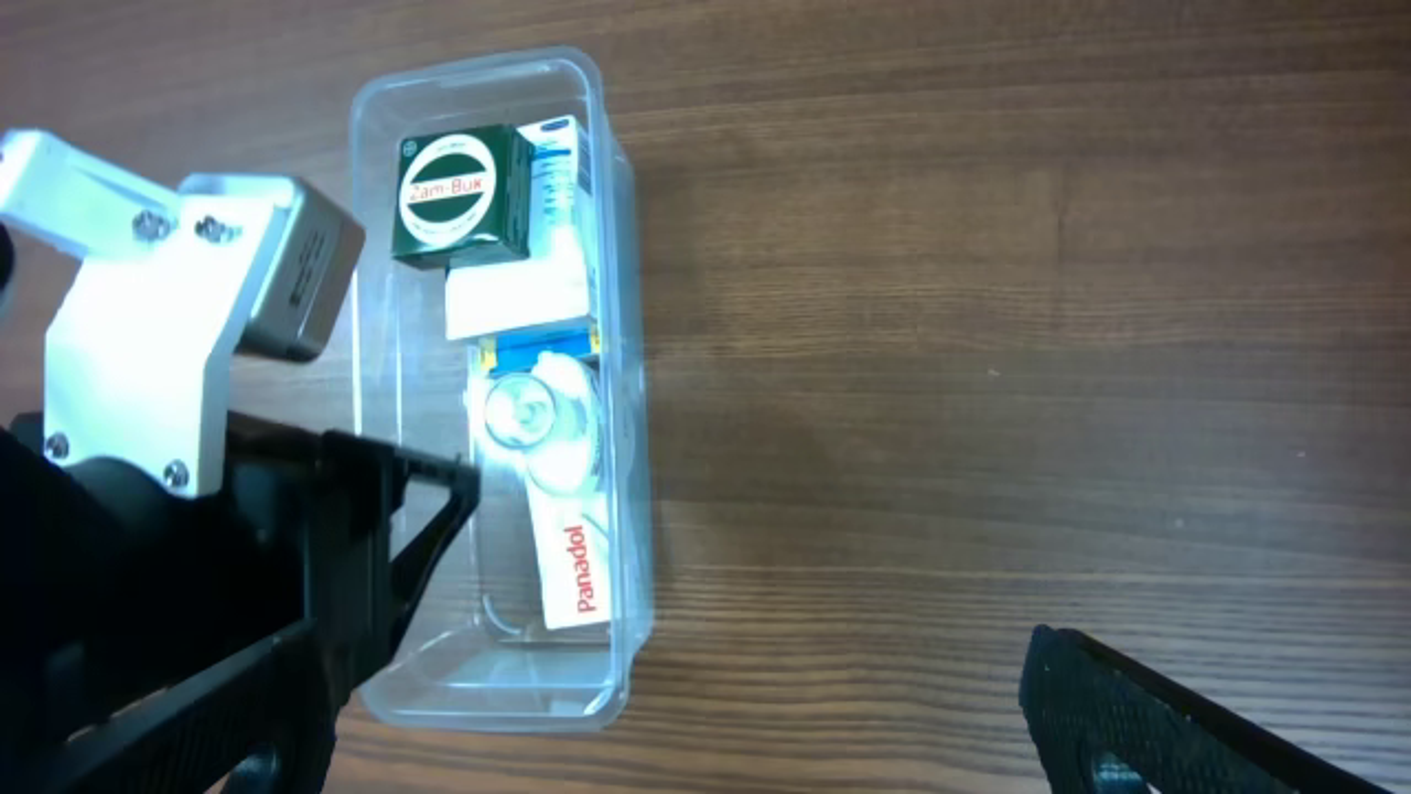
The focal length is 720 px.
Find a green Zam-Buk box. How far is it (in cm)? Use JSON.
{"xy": [464, 175], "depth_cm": 34.4}
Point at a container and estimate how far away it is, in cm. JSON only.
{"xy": [492, 671], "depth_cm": 37.9}
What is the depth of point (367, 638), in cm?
18.7
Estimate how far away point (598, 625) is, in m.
0.416
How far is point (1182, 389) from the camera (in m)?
0.372
